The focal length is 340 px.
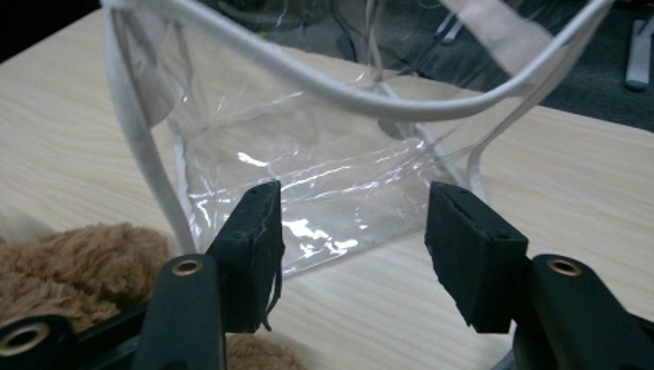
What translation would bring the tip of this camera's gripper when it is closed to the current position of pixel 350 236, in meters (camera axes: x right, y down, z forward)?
(0.012, 0.037, 0.170)

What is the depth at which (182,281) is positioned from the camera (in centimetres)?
6.3

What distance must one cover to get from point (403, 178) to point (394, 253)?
79mm

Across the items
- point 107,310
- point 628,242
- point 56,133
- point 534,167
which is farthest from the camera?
point 56,133

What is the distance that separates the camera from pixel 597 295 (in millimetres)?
58

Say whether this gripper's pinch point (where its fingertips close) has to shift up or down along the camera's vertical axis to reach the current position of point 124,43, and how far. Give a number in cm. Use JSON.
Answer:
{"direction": "up", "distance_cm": 5.9}

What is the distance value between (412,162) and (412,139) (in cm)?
3.2

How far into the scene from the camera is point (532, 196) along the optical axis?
0.974 ft

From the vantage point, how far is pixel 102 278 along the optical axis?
21.7cm

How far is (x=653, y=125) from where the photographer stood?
119.0 cm

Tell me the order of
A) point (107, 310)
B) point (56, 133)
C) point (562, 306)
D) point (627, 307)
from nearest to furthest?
point (562, 306), point (107, 310), point (627, 307), point (56, 133)

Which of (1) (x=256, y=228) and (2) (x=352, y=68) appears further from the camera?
(2) (x=352, y=68)

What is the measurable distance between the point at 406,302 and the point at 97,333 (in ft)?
0.723

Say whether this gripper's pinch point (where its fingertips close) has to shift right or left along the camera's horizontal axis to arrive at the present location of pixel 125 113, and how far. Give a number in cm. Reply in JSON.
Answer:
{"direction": "left", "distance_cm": 9.0}

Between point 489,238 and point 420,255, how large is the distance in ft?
0.681

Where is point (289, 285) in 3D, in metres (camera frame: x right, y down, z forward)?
(-0.029, 0.078, 0.259)

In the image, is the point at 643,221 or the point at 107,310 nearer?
the point at 107,310

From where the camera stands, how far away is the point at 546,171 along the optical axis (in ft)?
1.024

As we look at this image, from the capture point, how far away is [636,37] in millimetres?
1457

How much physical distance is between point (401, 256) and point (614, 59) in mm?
1756

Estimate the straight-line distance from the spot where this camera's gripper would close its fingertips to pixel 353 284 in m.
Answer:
0.162

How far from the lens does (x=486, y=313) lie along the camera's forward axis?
0.074m

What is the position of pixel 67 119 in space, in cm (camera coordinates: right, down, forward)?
(-30.6, -7.7, 39.3)

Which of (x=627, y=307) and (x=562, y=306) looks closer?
(x=562, y=306)

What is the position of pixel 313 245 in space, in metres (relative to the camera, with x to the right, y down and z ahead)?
(-0.010, 0.051, 0.279)

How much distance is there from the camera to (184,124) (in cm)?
37.6

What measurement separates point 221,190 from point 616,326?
30.3 cm
